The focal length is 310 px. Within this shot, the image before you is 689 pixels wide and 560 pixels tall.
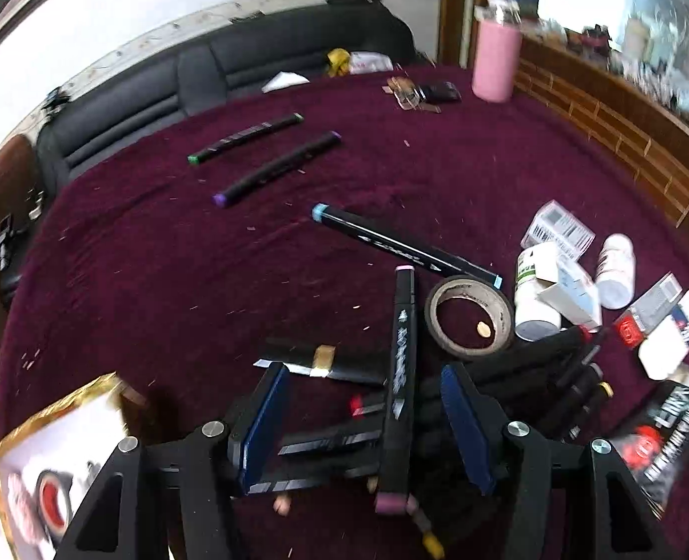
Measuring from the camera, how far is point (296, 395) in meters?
0.165

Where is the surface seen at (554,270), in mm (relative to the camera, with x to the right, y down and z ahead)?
(119, -7, 144)

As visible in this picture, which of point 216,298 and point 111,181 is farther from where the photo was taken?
point 111,181

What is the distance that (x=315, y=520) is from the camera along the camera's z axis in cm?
12.2

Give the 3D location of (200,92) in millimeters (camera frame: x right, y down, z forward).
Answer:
(-578, -745, 948)

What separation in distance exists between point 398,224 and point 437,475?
18.0 centimetres

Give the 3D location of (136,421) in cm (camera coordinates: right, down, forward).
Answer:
(-12.1, 7.9, 13.2)

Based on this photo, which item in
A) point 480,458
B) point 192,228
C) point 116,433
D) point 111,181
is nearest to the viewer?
point 480,458

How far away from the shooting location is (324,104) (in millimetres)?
383

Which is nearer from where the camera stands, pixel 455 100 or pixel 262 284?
pixel 262 284

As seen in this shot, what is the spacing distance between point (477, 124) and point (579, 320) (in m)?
0.298

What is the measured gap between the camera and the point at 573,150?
30.9 cm

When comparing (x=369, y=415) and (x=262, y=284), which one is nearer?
(x=369, y=415)

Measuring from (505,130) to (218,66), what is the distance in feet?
3.759

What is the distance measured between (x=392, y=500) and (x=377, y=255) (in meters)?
0.161

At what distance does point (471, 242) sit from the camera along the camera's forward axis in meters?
0.222

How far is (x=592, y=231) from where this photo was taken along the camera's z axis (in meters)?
0.224

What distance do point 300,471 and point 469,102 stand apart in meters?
0.490

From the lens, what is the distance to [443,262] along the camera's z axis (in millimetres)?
199

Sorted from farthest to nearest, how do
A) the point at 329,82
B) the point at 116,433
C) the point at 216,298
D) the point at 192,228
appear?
the point at 329,82
the point at 192,228
the point at 216,298
the point at 116,433

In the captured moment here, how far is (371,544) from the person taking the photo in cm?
11.2

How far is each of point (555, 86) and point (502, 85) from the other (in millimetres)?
635

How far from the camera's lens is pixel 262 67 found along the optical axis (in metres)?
0.998
